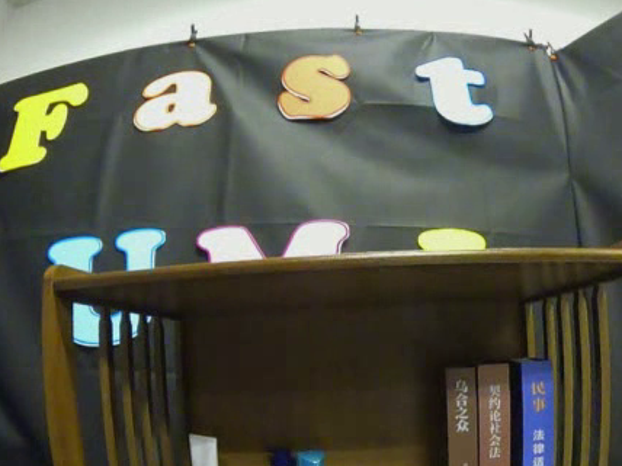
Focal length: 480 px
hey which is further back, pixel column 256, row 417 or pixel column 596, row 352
Probably pixel column 256, row 417.
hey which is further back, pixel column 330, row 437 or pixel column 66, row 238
Probably pixel column 66, row 238.
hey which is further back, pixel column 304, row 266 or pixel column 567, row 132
Probably pixel column 567, row 132.
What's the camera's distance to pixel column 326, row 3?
Maybe 1.415 m.
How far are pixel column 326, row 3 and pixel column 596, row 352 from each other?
About 1.451 m apart.
